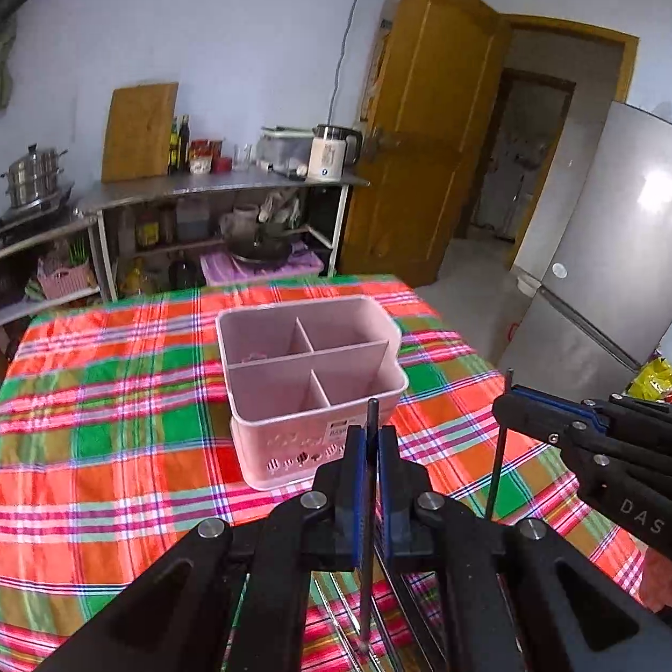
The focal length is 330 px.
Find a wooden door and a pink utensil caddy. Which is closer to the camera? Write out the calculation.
Wooden door: pixel (421, 135), depth ≈ 142.0 cm
Pink utensil caddy: pixel (270, 436), depth ≈ 23.6 cm
Comparison: 23.6 < 142.0
Closer: pink utensil caddy
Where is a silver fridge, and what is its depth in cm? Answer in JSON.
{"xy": [630, 253], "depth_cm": 77.5}
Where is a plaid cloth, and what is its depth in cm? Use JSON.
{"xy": [109, 430], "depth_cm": 26.6}
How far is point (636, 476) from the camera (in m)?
0.089
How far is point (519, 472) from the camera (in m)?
0.348
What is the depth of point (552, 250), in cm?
255.4
